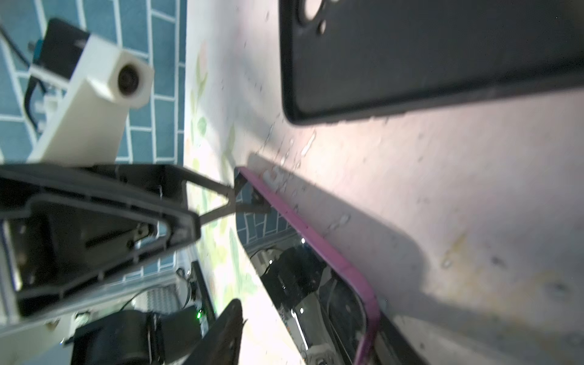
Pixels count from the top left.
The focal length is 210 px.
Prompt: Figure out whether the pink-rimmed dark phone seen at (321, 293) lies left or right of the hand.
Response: Right.

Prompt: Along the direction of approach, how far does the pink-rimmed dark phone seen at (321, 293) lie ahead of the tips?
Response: About 1.1 cm.

